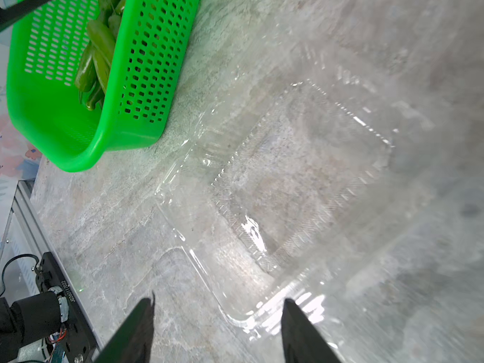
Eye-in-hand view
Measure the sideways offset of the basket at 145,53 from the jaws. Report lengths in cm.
left: 7.2
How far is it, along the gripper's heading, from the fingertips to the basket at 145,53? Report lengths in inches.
7.2
